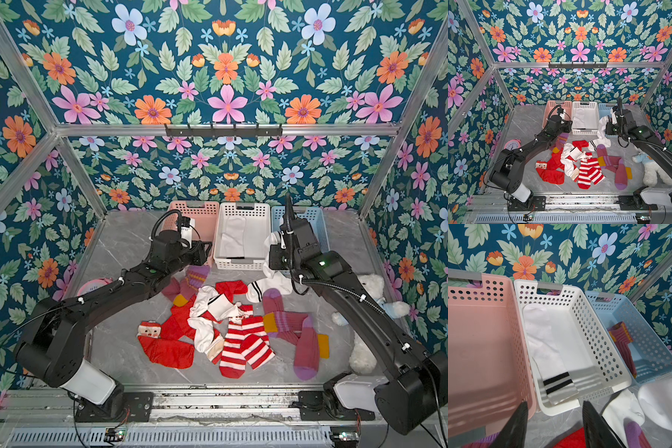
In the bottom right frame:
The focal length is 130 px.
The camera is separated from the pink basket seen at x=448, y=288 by 11 inches.
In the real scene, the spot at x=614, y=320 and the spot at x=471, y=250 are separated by 20 inches, point to point.
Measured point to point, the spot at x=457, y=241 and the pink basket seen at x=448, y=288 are 4 inches apart.
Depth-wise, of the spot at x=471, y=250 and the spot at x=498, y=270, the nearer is the spot at x=471, y=250.
